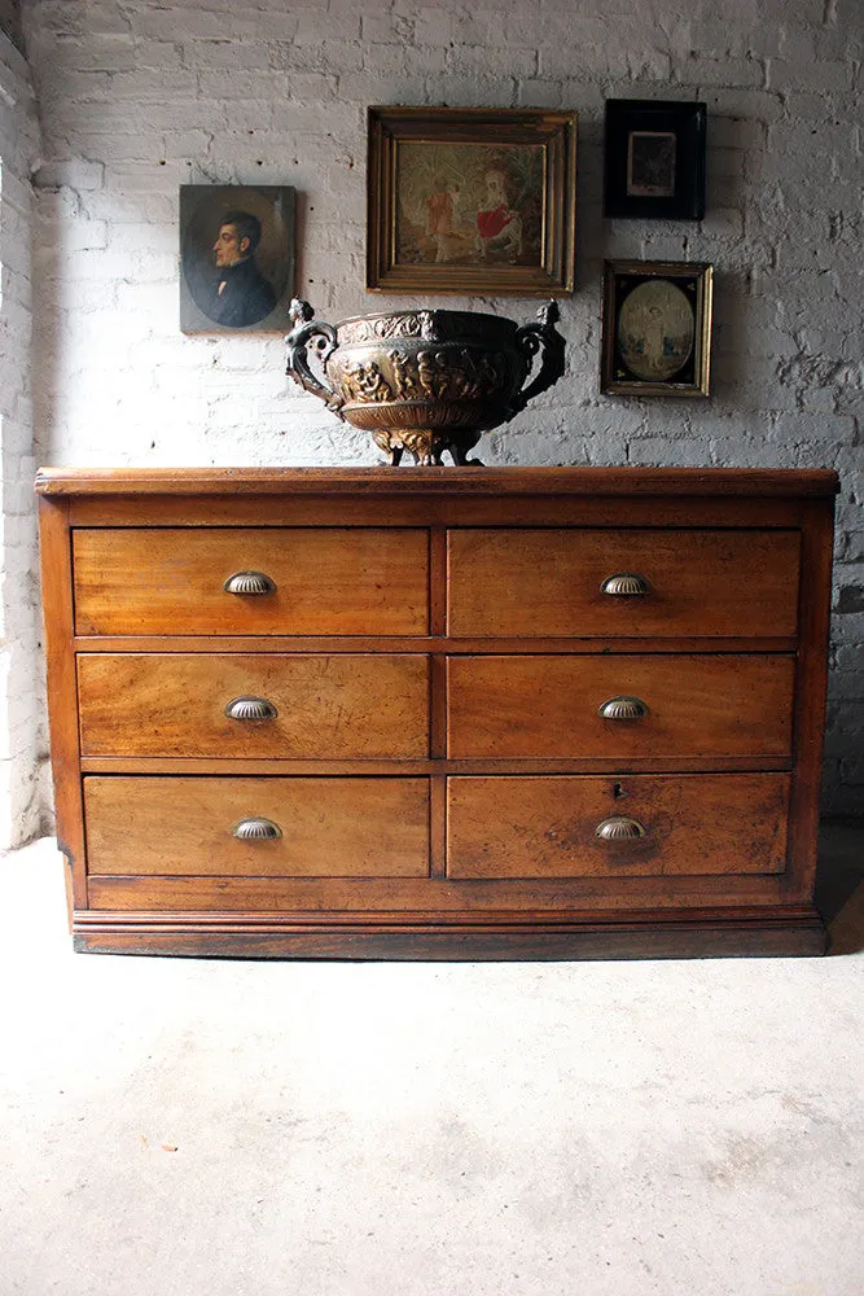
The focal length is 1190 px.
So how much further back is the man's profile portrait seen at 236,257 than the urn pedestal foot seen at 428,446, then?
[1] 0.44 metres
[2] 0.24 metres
1
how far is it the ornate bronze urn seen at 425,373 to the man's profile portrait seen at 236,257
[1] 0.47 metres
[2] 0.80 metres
2
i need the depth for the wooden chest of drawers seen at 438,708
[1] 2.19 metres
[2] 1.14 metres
1
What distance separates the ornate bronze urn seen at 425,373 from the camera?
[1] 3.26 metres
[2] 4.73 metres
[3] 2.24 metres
3
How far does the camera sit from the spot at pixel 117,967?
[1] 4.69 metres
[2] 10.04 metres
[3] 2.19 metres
3
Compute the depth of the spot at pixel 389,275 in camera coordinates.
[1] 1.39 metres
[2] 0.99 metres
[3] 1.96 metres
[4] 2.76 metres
4
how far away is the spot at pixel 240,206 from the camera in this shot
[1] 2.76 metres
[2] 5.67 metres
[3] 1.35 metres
1
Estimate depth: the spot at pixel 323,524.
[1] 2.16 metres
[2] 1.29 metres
1
